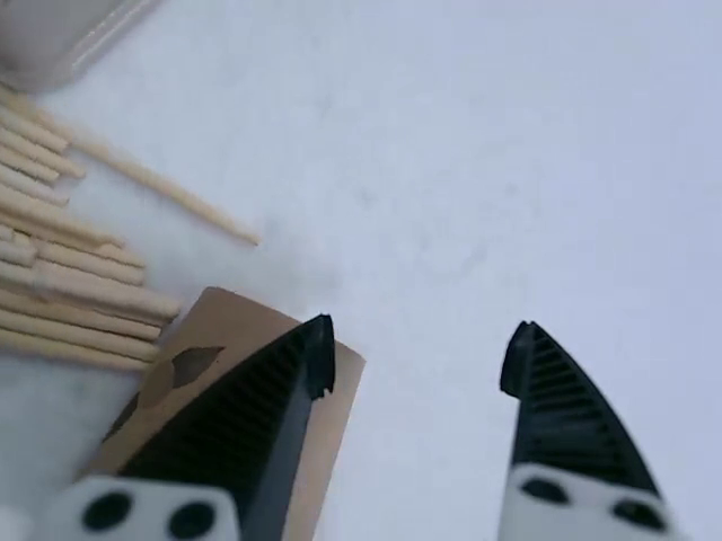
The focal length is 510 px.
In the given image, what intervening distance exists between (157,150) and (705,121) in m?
0.226

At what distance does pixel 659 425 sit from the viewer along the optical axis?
21.4 centimetres

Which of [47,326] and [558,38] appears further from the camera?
[558,38]

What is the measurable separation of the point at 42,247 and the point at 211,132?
6.4 cm

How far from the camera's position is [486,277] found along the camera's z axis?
0.198 m

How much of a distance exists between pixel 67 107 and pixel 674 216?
0.236 m

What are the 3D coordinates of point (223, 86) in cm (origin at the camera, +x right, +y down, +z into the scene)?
(-4.5, -6.0, 17.7)

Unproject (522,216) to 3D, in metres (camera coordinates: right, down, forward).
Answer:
(0.066, -0.017, 0.202)

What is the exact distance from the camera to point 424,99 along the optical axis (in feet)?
0.638

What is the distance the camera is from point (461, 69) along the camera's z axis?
19.8 centimetres

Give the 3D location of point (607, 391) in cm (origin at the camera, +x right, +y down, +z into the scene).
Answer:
(10.2, 5.3, 20.9)

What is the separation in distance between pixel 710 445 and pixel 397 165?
0.181 metres

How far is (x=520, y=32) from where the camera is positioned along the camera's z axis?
0.204 meters

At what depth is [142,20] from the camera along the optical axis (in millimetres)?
172

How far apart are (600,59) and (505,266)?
96mm

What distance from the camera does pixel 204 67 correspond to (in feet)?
0.578

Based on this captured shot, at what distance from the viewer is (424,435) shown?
0.191 m

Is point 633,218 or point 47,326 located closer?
point 47,326

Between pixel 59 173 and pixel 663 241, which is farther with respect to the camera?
pixel 663 241

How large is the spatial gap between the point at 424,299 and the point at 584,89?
11.0 cm

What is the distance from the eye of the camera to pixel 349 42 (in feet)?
0.618
